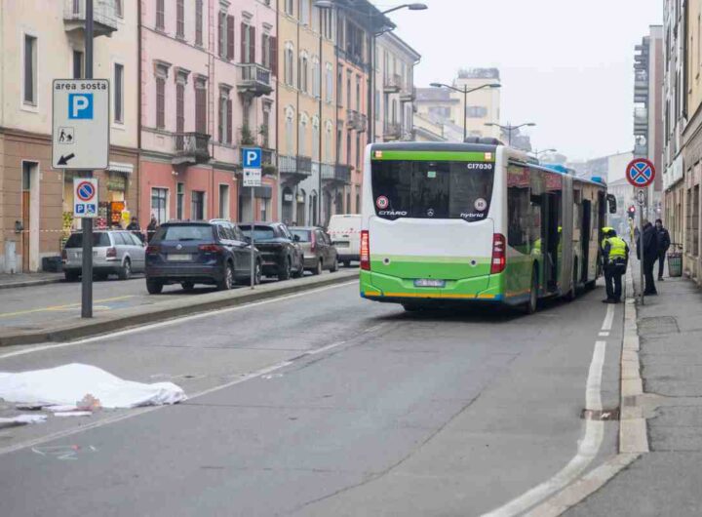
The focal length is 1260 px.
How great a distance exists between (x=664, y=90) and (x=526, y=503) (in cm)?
5792

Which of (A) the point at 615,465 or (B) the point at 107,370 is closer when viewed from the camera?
(A) the point at 615,465

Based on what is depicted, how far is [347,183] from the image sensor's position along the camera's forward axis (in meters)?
78.3

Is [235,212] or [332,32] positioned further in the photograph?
[332,32]

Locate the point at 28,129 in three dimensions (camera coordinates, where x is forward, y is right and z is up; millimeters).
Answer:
(39250, -10017, 4016)

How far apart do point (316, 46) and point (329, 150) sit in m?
6.79

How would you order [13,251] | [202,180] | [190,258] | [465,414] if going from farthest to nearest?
[202,180] > [13,251] > [190,258] > [465,414]

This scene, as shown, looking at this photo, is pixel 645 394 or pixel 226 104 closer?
pixel 645 394

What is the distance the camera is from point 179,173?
51.7 meters

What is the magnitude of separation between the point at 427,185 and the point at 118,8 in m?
28.0

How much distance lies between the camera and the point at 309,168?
2736 inches

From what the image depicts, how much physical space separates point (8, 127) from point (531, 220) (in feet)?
68.6

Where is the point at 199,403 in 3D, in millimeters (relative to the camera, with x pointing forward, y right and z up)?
(11250, -1351, -1290)

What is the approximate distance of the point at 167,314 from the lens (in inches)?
835

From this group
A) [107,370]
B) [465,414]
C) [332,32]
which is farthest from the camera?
[332,32]

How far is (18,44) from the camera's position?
3853 centimetres

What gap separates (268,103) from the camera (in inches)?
2505

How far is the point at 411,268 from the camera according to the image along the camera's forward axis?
20234mm

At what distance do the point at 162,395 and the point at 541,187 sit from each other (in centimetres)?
1360

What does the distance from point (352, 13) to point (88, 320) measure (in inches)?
2448

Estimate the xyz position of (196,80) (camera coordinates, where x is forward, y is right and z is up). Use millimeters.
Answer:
(53688, -6571, 7566)

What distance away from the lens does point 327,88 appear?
75.8 m

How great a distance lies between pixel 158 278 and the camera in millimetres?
28641
